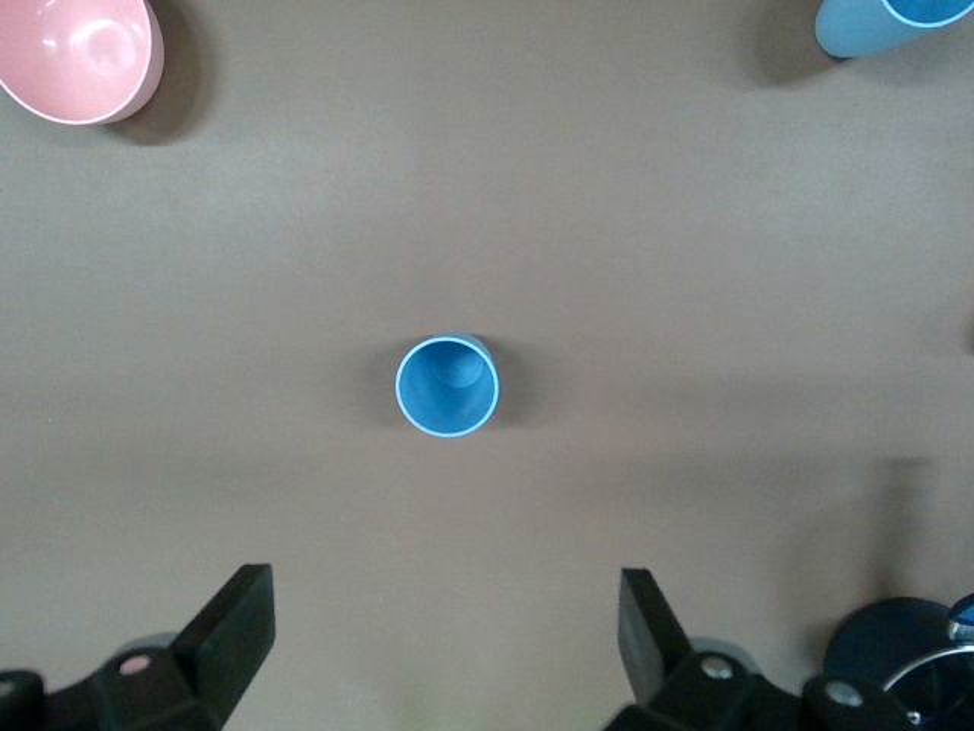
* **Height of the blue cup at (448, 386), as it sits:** 9cm
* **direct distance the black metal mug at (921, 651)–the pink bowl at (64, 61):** 90cm
